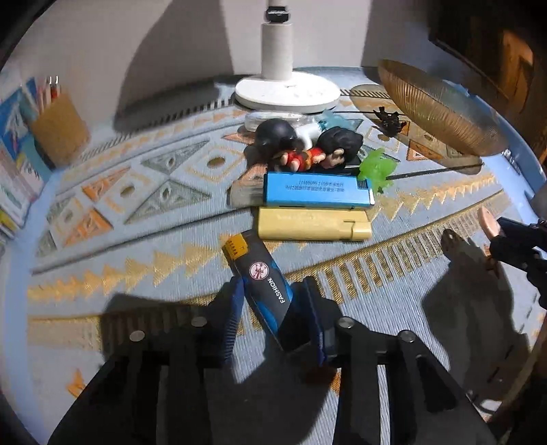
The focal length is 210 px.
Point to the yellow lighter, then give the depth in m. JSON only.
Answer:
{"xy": [313, 224], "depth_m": 0.138}

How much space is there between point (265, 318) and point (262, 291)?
0.02 meters

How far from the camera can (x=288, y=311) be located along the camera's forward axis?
11.1 centimetres

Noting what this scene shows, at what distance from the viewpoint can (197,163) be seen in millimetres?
192

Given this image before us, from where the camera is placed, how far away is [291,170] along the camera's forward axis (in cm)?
14.9

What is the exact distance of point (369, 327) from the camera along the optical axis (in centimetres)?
11.2

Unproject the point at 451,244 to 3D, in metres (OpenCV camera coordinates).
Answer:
(0.157, 0.014, 0.132)

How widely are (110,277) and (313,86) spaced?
34.4 centimetres

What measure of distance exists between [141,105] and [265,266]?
1.234 ft

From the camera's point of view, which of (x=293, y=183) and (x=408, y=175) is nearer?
(x=293, y=183)

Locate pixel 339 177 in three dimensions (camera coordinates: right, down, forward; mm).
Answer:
(50, -37, 145)

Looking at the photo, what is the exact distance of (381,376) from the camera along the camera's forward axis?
0.306 ft

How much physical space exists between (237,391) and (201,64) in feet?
1.42

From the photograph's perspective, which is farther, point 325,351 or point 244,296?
point 244,296

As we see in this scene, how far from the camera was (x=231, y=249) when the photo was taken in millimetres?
135

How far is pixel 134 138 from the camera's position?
0.764 feet

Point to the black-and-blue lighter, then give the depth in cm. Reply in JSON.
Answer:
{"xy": [265, 287], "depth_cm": 11.8}

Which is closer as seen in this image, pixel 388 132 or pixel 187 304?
pixel 187 304

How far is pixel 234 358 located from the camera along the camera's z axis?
0.345ft
